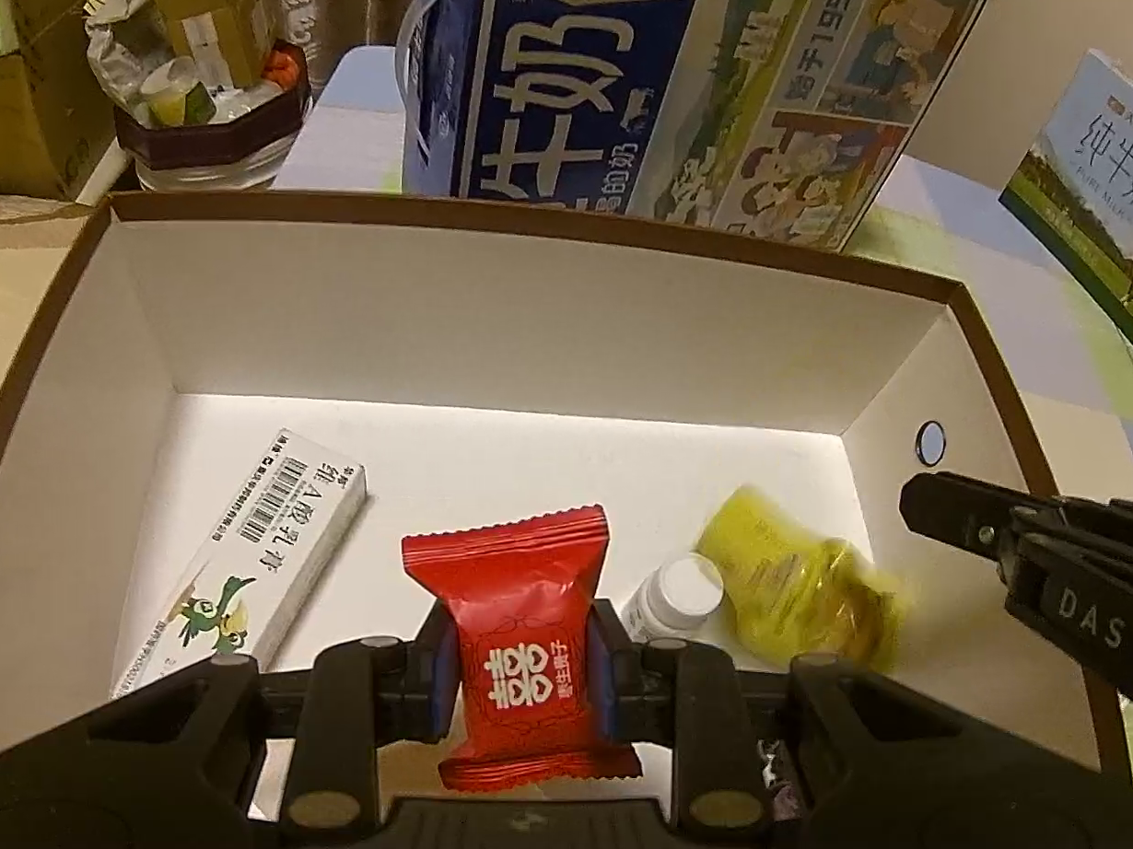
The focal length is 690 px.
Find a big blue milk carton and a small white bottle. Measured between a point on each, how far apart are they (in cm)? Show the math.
Big blue milk carton: pixel (689, 42), depth ~ 24.8 cm
Small white bottle: pixel (679, 595), depth ~ 22.8 cm
Gap in the image plane ~ 22.1 cm
Depth gap = 24.8 - 22.8 = 2.0 cm
Distance = sqrt(gap in the image plane**2 + depth gap**2) = sqrt(22.1**2 + 2.0**2) = 22.2 cm
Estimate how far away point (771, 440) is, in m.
0.33
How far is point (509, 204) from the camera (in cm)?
21.7
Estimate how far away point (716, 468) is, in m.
0.31
